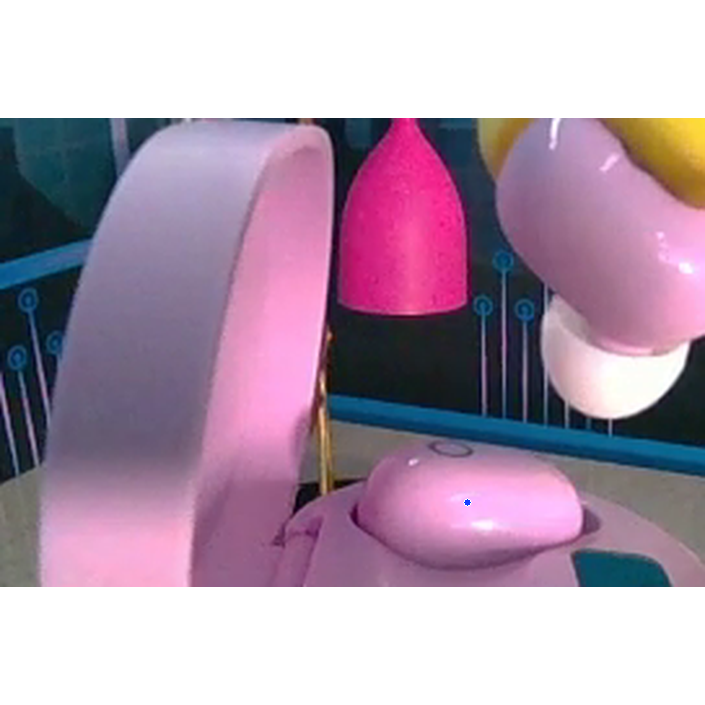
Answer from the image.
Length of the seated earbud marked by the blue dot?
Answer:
About 2.0 cm.
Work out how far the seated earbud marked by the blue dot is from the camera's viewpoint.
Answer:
8.5 cm or so.
